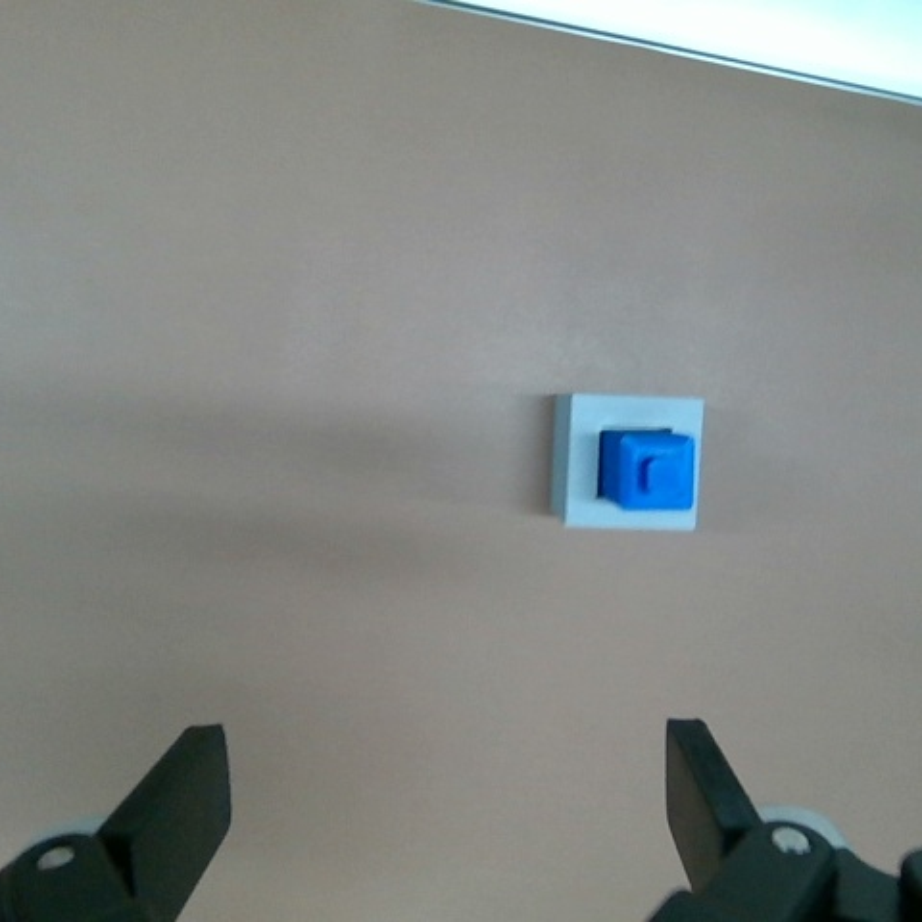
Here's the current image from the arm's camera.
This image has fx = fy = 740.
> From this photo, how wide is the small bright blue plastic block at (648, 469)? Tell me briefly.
Just about 6.3 centimetres.
